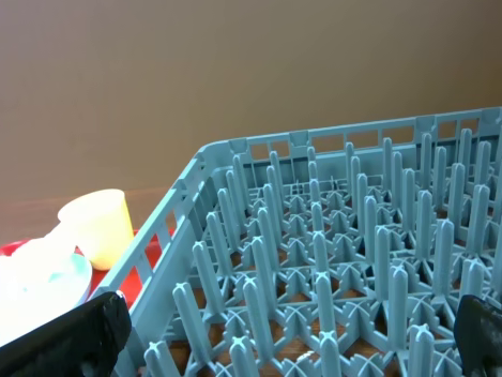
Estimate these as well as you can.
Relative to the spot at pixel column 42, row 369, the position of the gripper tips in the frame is higher.
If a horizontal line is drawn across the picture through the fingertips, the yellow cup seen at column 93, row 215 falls above it.
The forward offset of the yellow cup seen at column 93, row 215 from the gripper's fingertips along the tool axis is 26.8cm.
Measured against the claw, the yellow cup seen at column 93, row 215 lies left.
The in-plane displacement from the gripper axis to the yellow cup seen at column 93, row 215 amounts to 22.4cm to the left and 12.6cm down.
